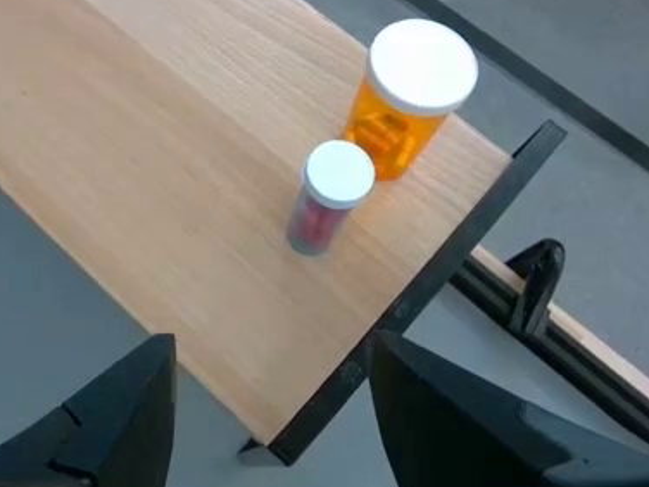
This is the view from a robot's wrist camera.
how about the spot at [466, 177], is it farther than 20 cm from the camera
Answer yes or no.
yes
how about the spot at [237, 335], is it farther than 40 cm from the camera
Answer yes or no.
no
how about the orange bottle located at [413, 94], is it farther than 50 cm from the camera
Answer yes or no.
no
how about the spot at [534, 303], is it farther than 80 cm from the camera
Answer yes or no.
no
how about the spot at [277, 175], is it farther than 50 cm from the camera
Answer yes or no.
no
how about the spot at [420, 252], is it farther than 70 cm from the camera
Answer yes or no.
no
